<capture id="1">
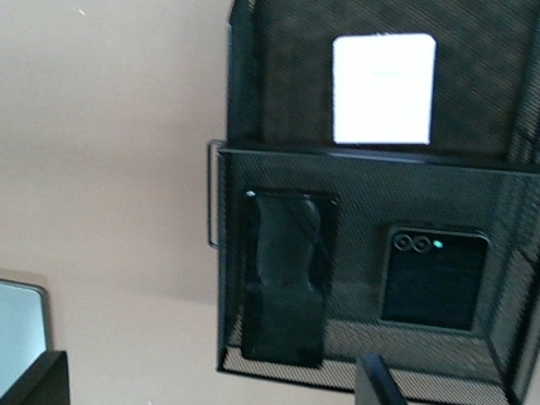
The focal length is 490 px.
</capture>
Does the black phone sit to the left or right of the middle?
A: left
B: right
B
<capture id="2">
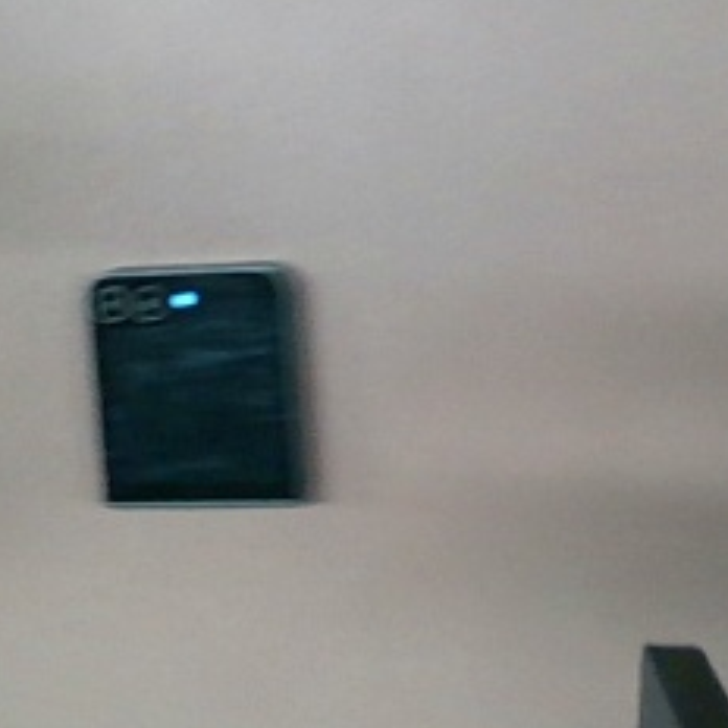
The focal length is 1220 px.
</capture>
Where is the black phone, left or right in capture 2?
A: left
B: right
A
